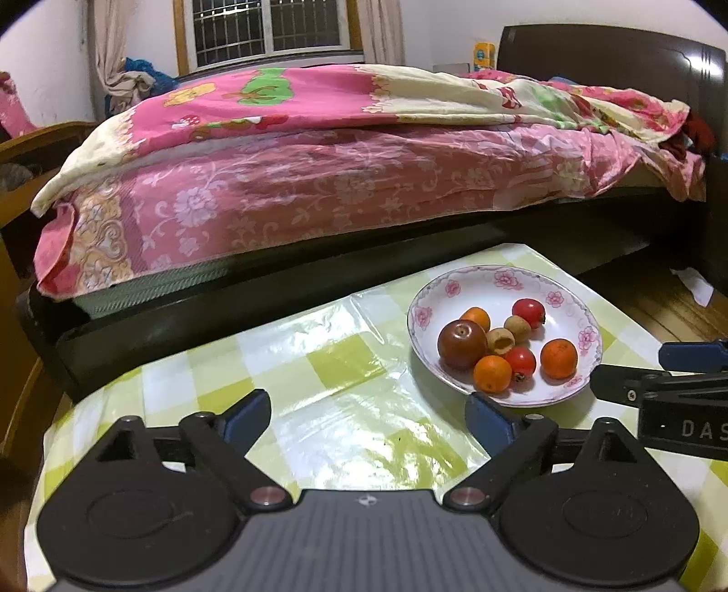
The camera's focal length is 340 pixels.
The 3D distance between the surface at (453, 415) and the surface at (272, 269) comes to 22 centimeters.
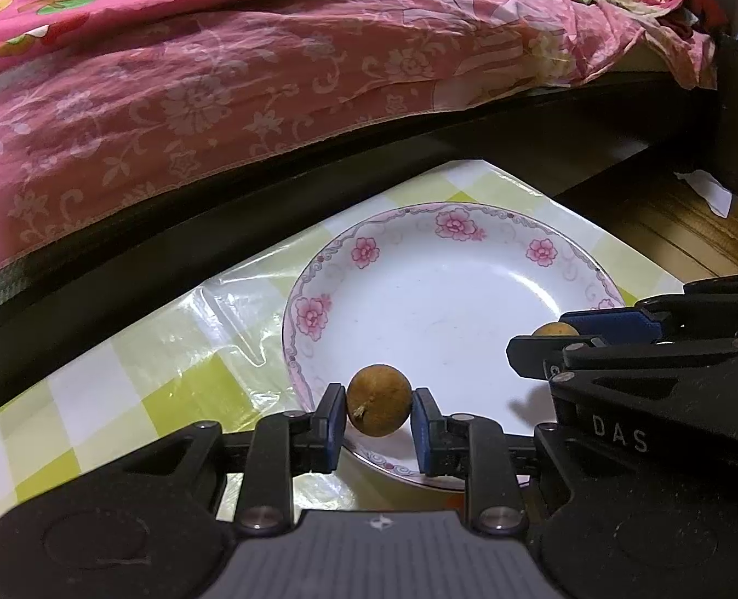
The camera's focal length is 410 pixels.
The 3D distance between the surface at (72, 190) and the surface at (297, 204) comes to 16 centimeters.
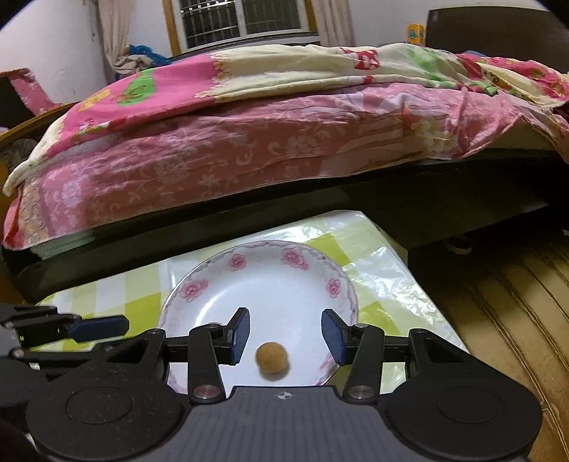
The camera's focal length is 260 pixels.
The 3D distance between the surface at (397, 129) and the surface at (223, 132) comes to 22 centimeters.
